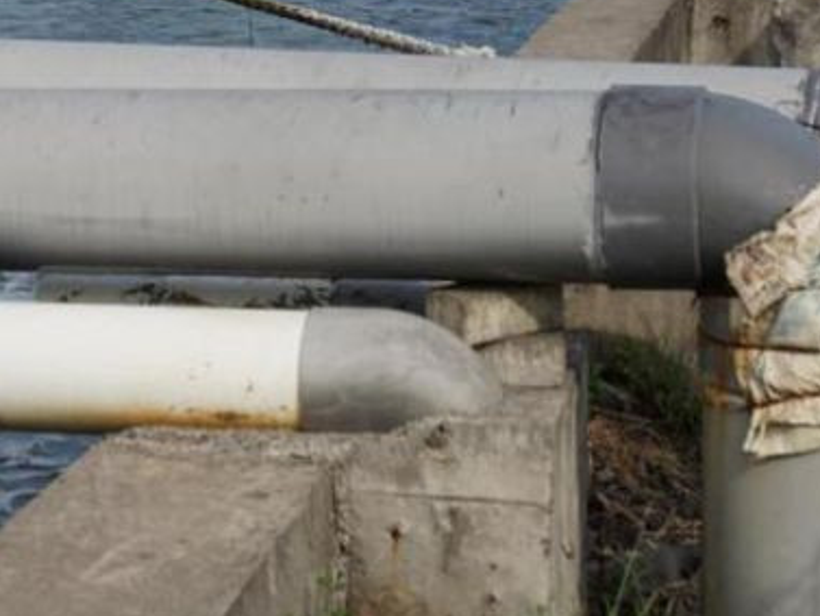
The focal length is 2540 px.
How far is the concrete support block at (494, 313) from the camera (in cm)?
429.7
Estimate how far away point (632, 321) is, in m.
6.305
